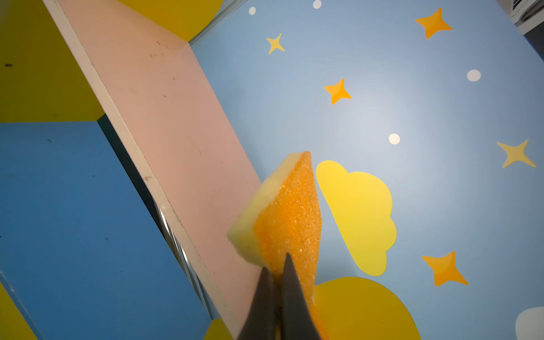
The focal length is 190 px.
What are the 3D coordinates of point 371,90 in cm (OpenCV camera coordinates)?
(21.4, -13.4, 42.3)

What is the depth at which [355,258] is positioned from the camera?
1.390 ft

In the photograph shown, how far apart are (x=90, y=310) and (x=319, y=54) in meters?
0.61

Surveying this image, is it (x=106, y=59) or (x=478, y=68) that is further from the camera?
(x=478, y=68)

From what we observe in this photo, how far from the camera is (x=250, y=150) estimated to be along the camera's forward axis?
0.52 m

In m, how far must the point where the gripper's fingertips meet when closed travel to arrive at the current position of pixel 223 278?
0.11

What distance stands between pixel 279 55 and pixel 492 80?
437 millimetres

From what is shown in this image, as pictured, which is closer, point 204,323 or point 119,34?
point 119,34

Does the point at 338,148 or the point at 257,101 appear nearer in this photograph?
the point at 338,148

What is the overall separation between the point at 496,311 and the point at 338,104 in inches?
18.25

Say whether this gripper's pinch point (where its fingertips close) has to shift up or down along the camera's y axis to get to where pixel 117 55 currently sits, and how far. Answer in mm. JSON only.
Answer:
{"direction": "up", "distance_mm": 139}

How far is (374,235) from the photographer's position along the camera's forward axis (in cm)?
41.2

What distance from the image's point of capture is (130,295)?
32.6cm

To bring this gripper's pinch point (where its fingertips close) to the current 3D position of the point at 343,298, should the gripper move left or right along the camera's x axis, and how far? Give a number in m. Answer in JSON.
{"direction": "right", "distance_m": 0.118}

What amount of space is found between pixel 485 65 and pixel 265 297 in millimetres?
542

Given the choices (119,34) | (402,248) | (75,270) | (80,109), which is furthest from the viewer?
(402,248)

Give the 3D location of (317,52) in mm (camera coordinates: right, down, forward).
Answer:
(104, -233, 463)

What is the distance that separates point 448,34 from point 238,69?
475 mm

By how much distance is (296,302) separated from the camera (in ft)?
0.21

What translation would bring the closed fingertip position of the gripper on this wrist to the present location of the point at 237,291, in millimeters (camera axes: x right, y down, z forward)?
(-35, 74, 91)

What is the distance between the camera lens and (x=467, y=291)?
14.19 inches

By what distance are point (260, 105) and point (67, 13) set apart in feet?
1.24

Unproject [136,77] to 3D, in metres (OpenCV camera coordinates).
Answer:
(-0.138, -0.073, 0.191)

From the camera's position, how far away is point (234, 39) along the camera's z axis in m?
0.54

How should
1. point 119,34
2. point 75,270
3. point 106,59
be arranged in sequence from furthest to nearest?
point 75,270, point 119,34, point 106,59

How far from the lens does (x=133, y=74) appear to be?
0.19m

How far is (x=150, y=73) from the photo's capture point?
21.3cm
